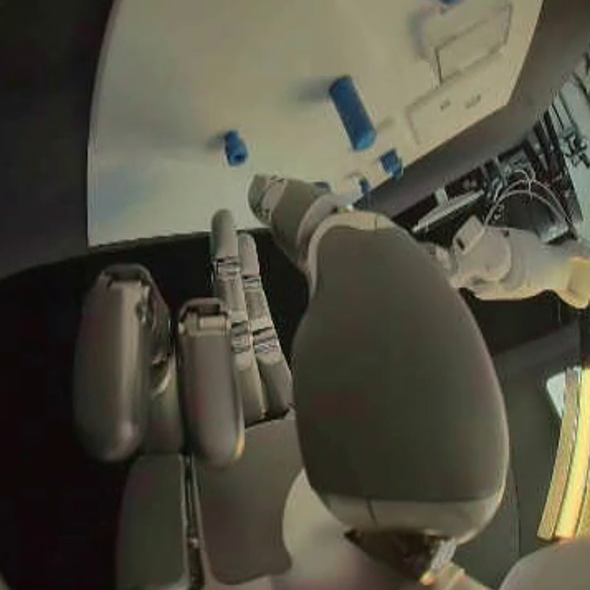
Q: Tell me how far into the scene the smaller blue peg @ <351, 111> sits, measured from the camera. Give it in millimeters. Tell me briefly.
A: The depth is 109 mm.
Q: How far is the board @ <212, 90> from me, looking through this camera? Give it in millimeters. Tell me briefly.
A: About 93 mm from the camera.
Q: Pixel <367, 124> is how far from the camera? Give it in millimeters. Tell me briefly.
A: That's 107 mm.
Q: How much distance separates the camera from pixel <296, 124>? Give it in millimeters. Tell me briefly.
A: Approximately 148 mm.
Q: how much further back is pixel <433, 220> compared to pixel <409, 114>
Give it in millimeters. Tell me briefly.
A: Something like 1261 mm.
Q: Is pixel <425, 151> nearer to the camera than pixel <131, 119>, or the other way round? Tell me briefly.
A: I'd say pixel <131, 119>.
